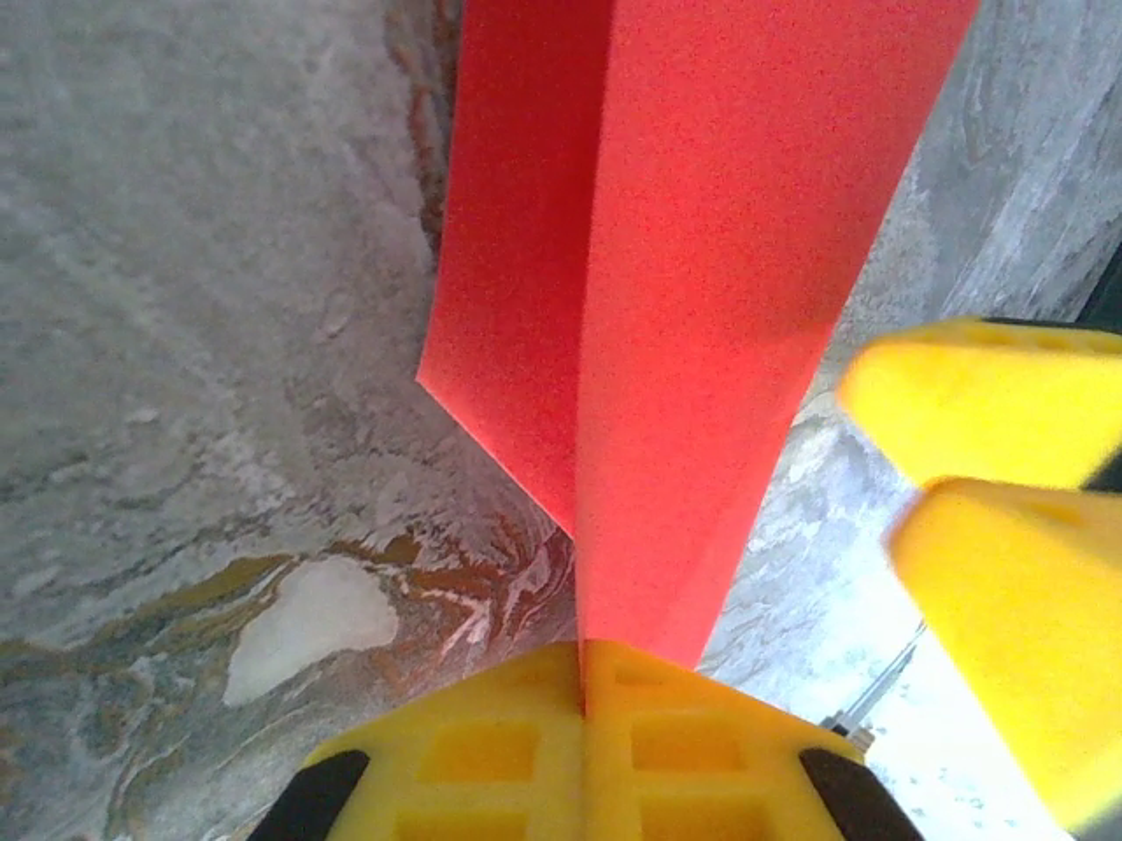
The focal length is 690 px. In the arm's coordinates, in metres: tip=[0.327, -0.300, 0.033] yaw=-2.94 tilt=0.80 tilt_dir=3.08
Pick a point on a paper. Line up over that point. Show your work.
Paper: pixel (702, 263)
Going straight down, the gripper lands at: (497, 607)
Error right in the image ≈ 0.037 m
Error up in the image ≈ 0.045 m
Image right, in the arm's axes = (cos(yaw), sin(yaw)) = (cos(-2.94), sin(-2.94)) = (-0.980, -0.200)
Image up, in the arm's axes = (-sin(yaw), cos(yaw)) = (0.200, -0.980)
Move = error right · image right + error up · image up = 0.037 · (-0.980, -0.200) + 0.045 · (0.200, -0.980) = (-0.027, -0.052) m
New position = tip + move = (0.327, -0.300) + (-0.027, -0.052) = (0.300, -0.352) m
Distance to move = √((-0.027)² + (-0.052)²) = 0.059 m
Already lined up (within 0.02 m)? 0.059 ≥ 0.02, so no
